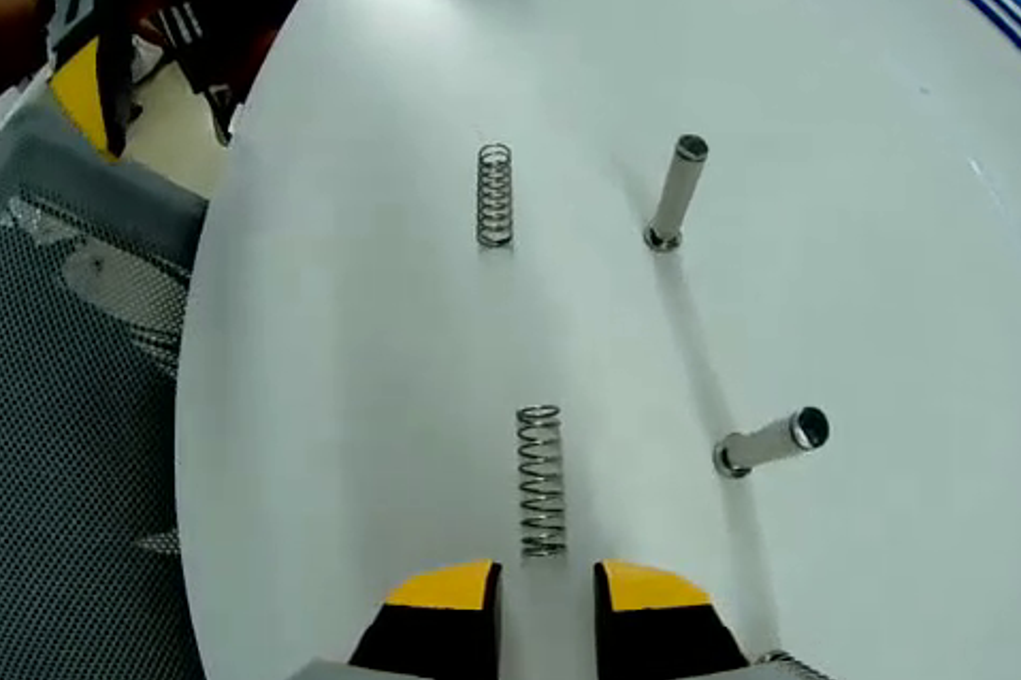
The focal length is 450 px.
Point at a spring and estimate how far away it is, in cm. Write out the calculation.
Position in the image: (536, 423)
Edges: (538, 405), (544, 554)
Size in pixels = sqrt((544 - 538)^2 + (554 - 405)^2) = 149 px
Physical size ≈ 5.4 cm
Depth = focal length * physical size / size in pixels = 450 * 5.4 / 149 = 16.3 cm
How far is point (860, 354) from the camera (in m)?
0.167
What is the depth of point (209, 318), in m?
0.179
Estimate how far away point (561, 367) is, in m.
0.168
